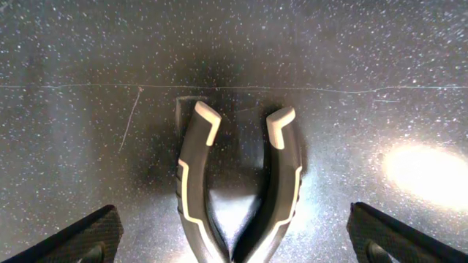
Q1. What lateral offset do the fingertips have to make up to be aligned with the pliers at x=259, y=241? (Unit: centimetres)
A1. To be in line with the pliers at x=259, y=241, the fingertips should slide 1.4 cm to the right.

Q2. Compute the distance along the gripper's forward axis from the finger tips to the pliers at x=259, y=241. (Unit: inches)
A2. In the gripper's forward direction, the gap from the tips to the pliers at x=259, y=241 measures 0.3 in.

